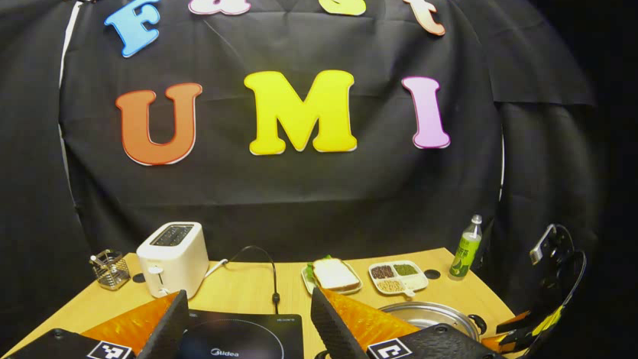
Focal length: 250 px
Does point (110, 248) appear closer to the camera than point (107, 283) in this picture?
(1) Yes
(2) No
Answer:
2
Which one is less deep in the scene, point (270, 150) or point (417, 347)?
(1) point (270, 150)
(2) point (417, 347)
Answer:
2
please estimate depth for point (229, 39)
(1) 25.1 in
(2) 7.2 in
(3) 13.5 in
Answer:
1
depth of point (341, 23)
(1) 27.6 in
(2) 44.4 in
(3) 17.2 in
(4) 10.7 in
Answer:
1
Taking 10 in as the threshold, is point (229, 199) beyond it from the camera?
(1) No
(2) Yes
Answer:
2
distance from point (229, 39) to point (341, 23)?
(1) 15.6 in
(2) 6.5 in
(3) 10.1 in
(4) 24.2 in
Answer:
1
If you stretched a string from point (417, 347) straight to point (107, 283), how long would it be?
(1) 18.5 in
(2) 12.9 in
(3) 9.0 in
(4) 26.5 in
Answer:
4
